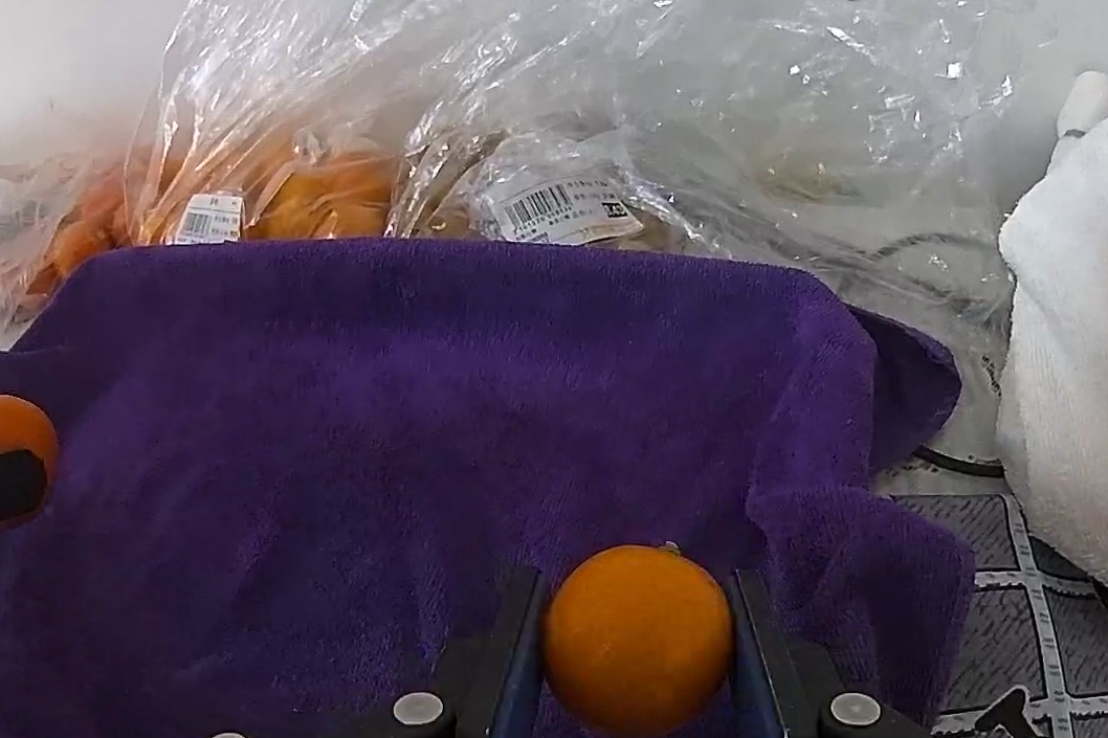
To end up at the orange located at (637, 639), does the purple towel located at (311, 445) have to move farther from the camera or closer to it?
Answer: Closer
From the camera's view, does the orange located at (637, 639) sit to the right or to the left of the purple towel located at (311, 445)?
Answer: Right
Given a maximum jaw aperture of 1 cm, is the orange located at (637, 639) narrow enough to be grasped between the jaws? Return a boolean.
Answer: False
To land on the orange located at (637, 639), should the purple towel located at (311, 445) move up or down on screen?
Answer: Down
